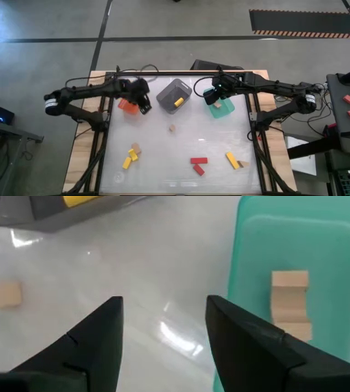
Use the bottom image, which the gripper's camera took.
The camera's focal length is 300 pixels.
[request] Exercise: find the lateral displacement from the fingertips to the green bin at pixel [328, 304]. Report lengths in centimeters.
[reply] Best guess: 16.5 cm to the right.
